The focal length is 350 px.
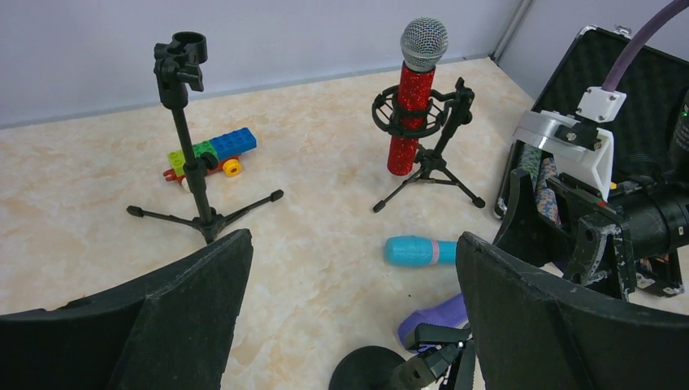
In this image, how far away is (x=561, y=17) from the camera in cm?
80.8

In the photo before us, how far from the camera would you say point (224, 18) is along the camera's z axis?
1.940ft

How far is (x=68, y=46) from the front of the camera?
523 millimetres

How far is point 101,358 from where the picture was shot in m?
0.062

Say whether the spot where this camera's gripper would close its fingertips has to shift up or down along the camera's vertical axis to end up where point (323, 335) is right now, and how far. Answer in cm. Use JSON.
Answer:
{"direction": "down", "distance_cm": 15.8}

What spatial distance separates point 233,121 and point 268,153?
100mm

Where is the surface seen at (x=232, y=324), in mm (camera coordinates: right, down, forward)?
(-43, 47, 127)

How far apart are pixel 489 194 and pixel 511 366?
22.76 inches

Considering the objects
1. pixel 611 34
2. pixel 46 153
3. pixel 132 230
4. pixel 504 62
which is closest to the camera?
pixel 132 230

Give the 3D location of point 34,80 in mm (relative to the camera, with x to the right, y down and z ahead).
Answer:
(-488, -178, 536)

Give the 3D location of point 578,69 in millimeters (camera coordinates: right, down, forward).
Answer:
(414, -228, 631)

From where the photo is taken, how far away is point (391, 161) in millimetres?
529

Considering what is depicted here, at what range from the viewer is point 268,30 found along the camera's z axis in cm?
64.3

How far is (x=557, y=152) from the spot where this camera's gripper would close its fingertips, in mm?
186

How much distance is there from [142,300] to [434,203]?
0.556m

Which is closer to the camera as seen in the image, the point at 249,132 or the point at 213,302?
the point at 213,302

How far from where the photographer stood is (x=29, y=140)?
0.536 metres

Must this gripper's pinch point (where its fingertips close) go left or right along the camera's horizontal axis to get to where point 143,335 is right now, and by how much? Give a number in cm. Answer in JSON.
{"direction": "left", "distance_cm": 4.4}

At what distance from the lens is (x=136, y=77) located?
602 millimetres

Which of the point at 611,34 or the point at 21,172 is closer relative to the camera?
the point at 21,172

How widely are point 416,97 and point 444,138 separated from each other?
0.125 metres

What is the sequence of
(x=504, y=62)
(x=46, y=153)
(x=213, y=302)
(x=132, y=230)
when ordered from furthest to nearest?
(x=504, y=62)
(x=46, y=153)
(x=132, y=230)
(x=213, y=302)

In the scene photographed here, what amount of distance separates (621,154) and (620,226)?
0.579 m

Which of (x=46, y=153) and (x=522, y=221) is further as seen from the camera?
(x=46, y=153)

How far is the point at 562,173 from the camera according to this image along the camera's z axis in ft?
0.909

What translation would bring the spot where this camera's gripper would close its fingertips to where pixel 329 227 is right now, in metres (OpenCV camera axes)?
(-0.032, 0.031, 0.387)

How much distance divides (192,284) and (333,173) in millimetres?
510
